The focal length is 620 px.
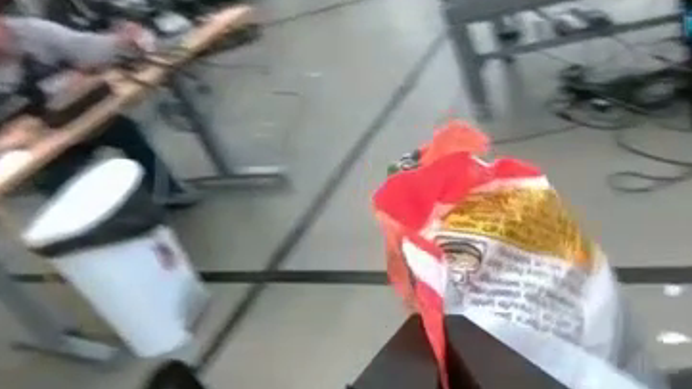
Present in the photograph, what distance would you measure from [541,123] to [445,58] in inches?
45.01

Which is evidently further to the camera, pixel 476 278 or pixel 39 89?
pixel 39 89

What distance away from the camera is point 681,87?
237.0cm

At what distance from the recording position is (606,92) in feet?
8.332

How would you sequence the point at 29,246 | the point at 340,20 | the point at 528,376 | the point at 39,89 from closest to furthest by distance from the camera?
the point at 528,376, the point at 29,246, the point at 39,89, the point at 340,20

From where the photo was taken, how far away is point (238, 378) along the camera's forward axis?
2002 millimetres

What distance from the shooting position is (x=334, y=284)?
2231 mm

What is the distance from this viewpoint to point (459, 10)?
263.3cm

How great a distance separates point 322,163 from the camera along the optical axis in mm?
3078

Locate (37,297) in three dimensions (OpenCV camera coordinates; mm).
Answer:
(-1208, 409, 2455)

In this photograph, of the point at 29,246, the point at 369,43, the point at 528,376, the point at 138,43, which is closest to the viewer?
the point at 528,376

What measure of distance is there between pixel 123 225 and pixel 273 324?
0.600 meters

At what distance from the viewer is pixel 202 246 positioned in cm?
285.5

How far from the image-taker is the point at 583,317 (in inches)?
4.48

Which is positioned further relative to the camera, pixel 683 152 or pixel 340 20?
pixel 340 20

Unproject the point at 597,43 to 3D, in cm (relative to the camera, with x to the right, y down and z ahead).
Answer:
(118.3, -71.0, 289.4)

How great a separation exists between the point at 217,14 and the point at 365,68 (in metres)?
1.268

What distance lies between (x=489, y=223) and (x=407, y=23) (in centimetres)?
448.9

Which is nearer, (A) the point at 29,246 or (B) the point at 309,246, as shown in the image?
(A) the point at 29,246

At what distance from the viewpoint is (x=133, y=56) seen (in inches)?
106.14

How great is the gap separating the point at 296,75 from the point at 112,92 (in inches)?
80.01

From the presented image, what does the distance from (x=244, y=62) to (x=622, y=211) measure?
3.753 meters

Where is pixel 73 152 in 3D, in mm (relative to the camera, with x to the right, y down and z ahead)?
(-1037, -158, 2422)
